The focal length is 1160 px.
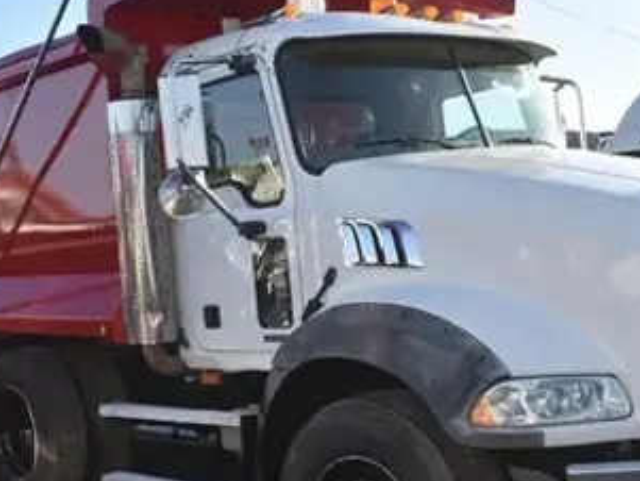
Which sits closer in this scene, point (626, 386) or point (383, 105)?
point (626, 386)

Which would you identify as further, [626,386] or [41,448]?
[41,448]

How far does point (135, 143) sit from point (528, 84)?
6.60 ft

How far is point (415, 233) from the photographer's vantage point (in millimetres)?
4655

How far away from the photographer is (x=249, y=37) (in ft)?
17.7

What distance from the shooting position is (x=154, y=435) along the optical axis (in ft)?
20.0

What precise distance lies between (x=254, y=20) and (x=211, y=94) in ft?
2.81

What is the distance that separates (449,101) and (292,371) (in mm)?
1554

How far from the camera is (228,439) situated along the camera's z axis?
5521 millimetres

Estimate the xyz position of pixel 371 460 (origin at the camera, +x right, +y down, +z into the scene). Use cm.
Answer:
(20, 85, 444)

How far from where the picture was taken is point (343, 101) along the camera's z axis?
5.27m

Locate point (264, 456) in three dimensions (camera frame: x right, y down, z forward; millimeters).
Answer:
(-242, 946, 5054)

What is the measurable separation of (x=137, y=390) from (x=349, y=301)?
2.24 m

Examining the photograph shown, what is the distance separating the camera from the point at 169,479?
19.2ft

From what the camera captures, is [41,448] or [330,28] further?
[41,448]

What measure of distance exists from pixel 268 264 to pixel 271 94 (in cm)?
76

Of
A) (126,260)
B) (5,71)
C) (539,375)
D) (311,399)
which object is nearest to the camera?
(539,375)

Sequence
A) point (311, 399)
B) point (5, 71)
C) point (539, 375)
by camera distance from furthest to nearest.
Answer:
point (5, 71) > point (311, 399) > point (539, 375)

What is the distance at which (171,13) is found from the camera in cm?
613

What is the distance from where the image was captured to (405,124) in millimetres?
5288

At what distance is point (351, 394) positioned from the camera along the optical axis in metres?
4.78

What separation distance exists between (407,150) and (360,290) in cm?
74

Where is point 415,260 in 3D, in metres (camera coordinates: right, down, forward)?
(0.38, 0.08, 4.64)
